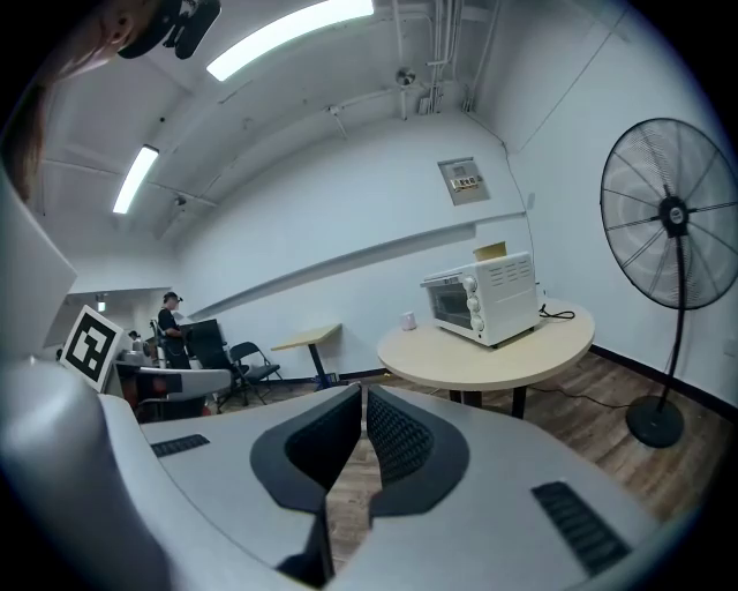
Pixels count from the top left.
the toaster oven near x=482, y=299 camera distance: 0.44 m.
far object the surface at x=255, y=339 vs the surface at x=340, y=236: The surface at x=255, y=339.
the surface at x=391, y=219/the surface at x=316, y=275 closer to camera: The surface at x=391, y=219.
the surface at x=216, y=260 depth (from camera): 2.21 m.
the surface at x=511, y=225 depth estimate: 1.48 m.
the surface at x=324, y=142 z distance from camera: 1.75 m.
